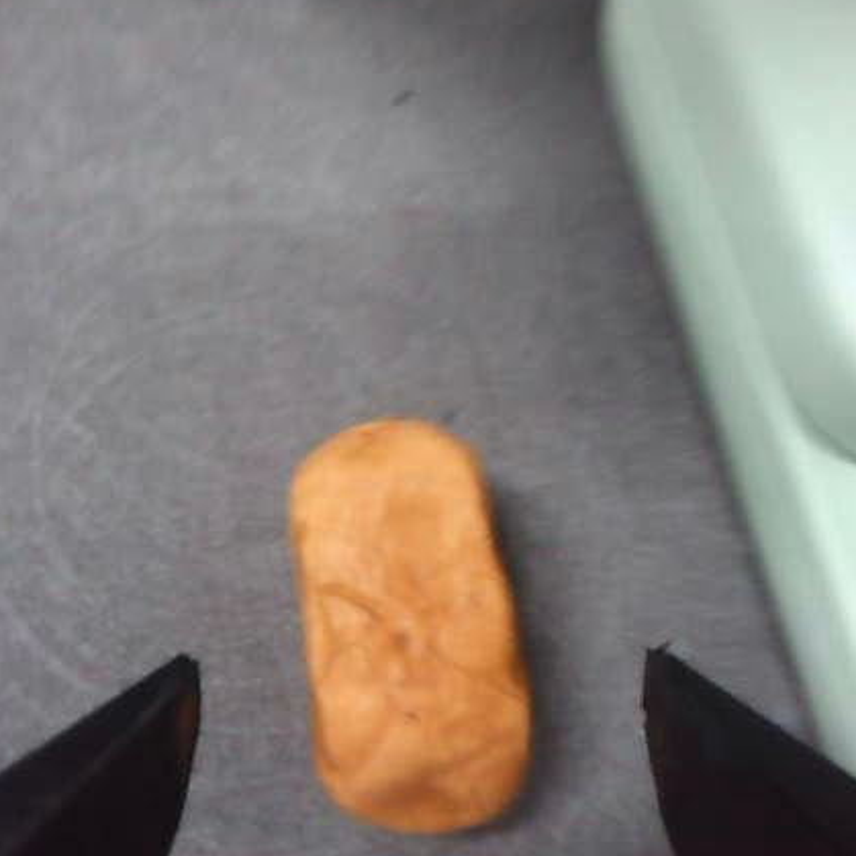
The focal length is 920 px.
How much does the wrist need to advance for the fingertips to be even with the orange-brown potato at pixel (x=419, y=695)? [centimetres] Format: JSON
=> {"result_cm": 5.7}
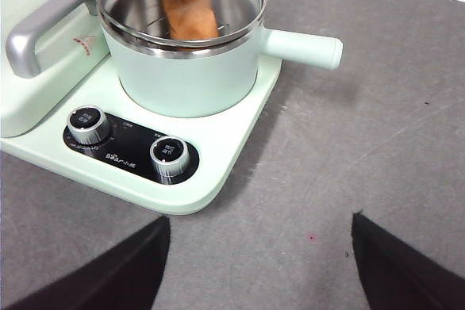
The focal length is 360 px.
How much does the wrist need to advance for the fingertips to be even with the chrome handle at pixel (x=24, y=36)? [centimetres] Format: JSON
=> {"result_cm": 22.6}
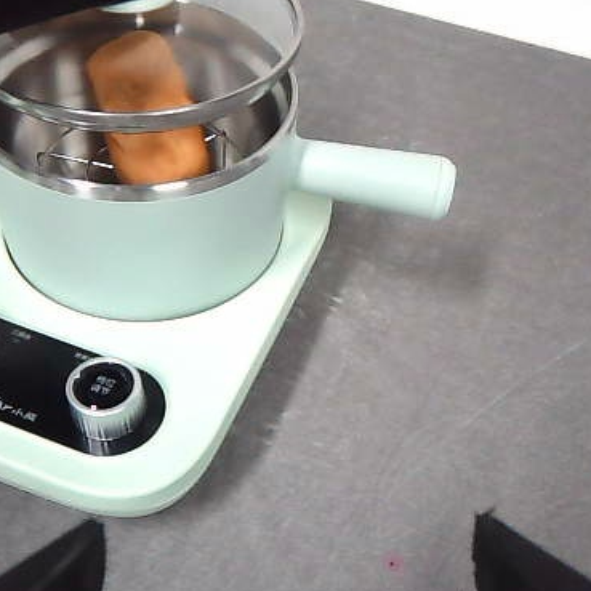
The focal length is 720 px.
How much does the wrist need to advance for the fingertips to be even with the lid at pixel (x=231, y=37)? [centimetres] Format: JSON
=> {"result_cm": 30.0}
